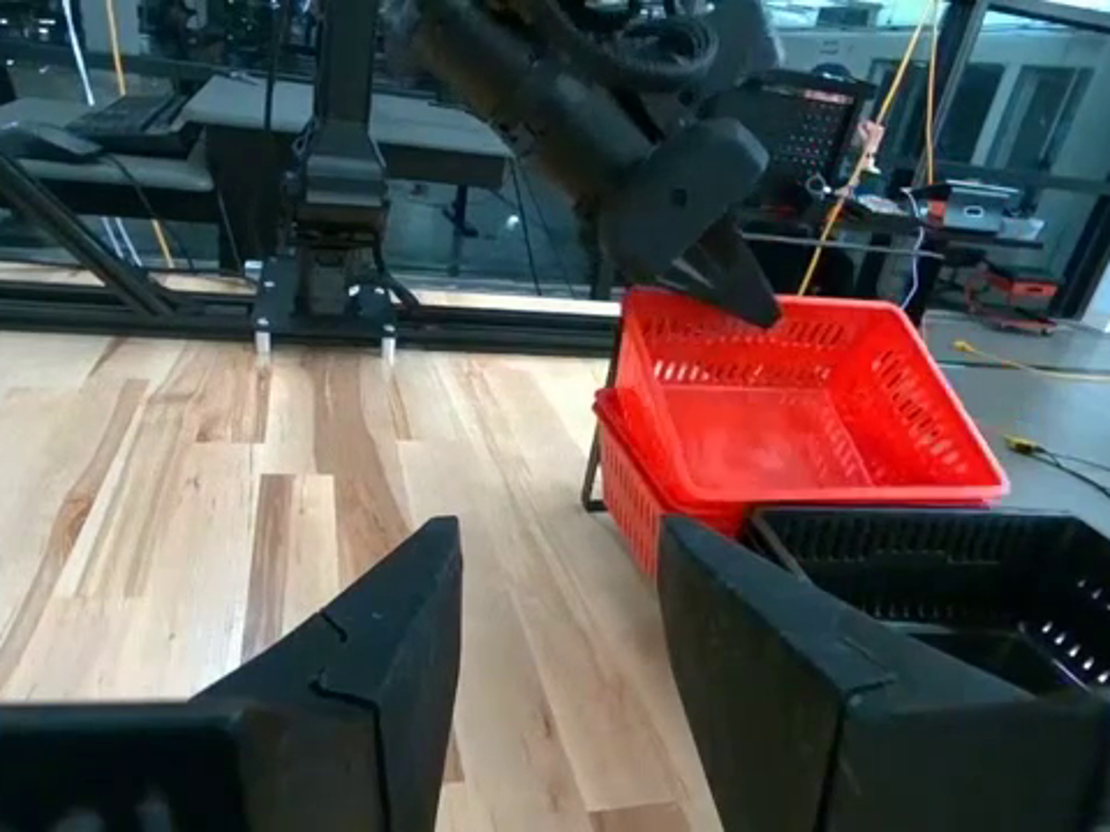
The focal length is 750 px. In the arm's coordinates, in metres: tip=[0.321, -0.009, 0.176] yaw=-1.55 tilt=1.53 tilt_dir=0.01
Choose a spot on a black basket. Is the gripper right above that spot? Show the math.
Black basket: pixel (993, 588)
Spot straight below the gripper: below the picture
Gap right in the picture ≈ 0.213 m
Gap up in the picture ≈ 0.166 m
Picture right, in the arm's axes = (cos(yaw), sin(yaw)) = (cos(-1.55), sin(-1.55)) = (0.021, -1.000)
Picture up, in the arm's axes = (-sin(yaw), cos(yaw)) = (1.000, 0.021)
Move = gap right × picture right + gap up × picture up = 0.213 × (0.021, -1.000) + 0.166 × (1.000, 0.021) = (0.170, -0.210) m
New position = tip + move = (0.321, -0.009) + (0.170, -0.210) = (0.491, -0.219) m
Length of the move = √(0.170² + (-0.210)²) = 0.270 m
Lined up (within 0.02 m)? 0.270 ≥ 0.02, so no
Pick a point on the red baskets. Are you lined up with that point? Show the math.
Red baskets: pixel (796, 428)
Spot straight below the gripper: below the picture
Gap right in the picture ≈ 0.178 m
Gap up in the picture ≈ 0.304 m
Picture right, in the arm's axes = (cos(yaw), sin(yaw)) = (cos(-1.55), sin(-1.55)) = (0.021, -1.000)
Picture up, in the arm's axes = (-sin(yaw), cos(yaw)) = (1.000, 0.021)
Move = gap right × picture right + gap up × picture up = 0.178 × (0.021, -1.000) + 0.304 × (1.000, 0.021) = (0.308, -0.172) m
New position = tip + move = (0.321, -0.009) + (0.308, -0.172) = (0.629, -0.181) m
Length of the move = √(0.308² + (-0.172)²) = 0.353 m
Lined up (within 0.02 m)? 0.353 ≥ 0.02, so no
